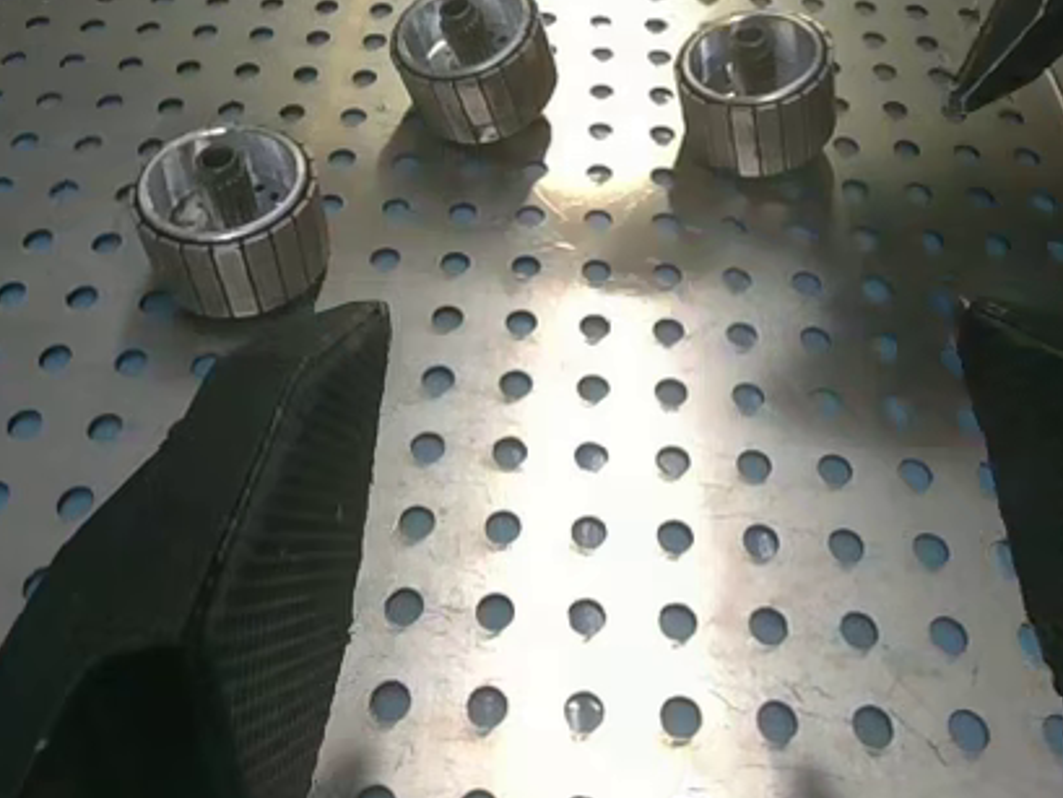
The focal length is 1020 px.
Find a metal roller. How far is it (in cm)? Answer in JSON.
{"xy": [227, 201], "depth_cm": 19.5}
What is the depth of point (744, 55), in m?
0.234
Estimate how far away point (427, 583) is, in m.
0.168
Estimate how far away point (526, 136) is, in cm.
24.6
